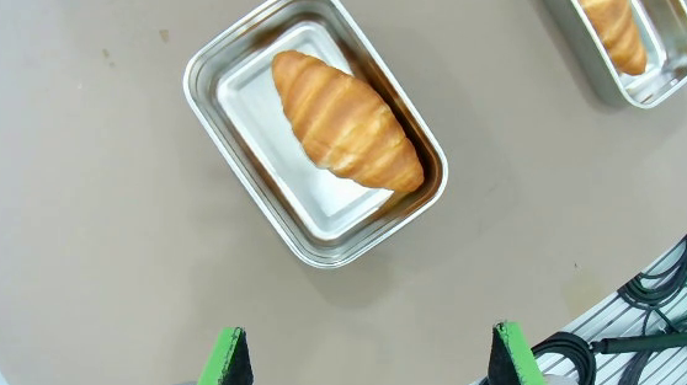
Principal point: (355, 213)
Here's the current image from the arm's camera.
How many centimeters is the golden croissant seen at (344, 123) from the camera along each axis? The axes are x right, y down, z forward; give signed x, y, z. (-0.8, -6.3, 31.0)
